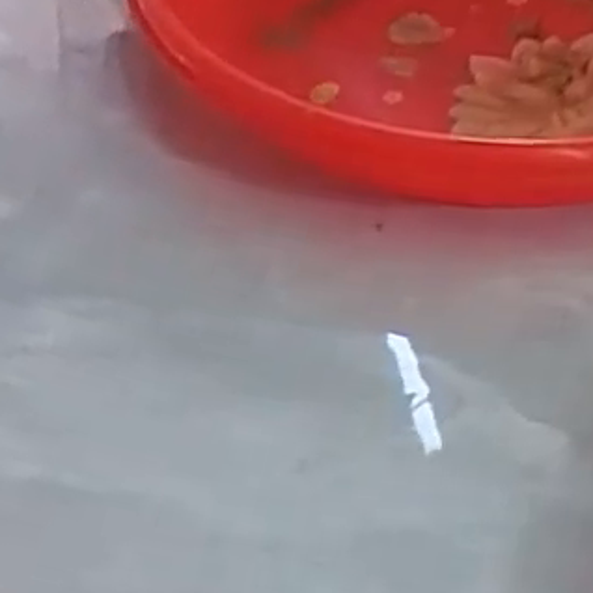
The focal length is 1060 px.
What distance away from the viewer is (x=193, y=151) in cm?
25.9

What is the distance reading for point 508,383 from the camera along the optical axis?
204 millimetres

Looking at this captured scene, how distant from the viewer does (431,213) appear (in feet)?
0.79

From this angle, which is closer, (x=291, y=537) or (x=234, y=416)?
(x=291, y=537)

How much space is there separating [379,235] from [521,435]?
6.2 centimetres

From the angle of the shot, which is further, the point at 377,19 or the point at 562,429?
the point at 377,19

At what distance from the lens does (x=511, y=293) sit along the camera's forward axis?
223mm

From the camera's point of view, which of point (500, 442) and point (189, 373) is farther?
point (189, 373)

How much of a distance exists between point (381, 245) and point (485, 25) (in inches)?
3.41

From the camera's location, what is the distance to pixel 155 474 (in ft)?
0.64

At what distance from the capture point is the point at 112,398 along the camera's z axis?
21.1cm

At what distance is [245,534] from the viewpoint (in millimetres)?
185

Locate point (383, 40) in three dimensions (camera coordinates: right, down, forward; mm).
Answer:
(23, -68, 282)

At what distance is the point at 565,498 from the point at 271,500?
0.05 meters

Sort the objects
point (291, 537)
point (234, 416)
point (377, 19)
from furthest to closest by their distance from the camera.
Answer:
point (377, 19)
point (234, 416)
point (291, 537)

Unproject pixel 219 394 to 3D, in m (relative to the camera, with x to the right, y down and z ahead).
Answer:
(-0.015, 0.019, 0.210)

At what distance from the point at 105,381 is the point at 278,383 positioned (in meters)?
0.04

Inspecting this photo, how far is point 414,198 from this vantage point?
9.39 inches

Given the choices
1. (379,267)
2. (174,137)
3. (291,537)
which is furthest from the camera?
(174,137)

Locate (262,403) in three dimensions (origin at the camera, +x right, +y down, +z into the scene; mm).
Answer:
(-7, 21, 207)

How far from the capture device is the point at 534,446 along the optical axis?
192mm

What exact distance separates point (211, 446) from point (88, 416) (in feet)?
0.09

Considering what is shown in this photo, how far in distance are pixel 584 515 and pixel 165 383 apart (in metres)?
0.09
